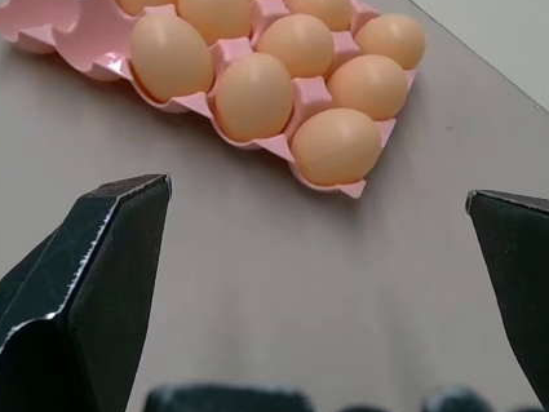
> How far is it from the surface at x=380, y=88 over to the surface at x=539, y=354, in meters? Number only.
0.207
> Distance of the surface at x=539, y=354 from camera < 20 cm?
yes
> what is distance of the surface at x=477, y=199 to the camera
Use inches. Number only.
4.0
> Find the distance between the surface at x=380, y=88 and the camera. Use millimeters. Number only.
268
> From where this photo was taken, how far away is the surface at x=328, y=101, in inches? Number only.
10.4
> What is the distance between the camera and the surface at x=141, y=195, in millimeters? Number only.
84
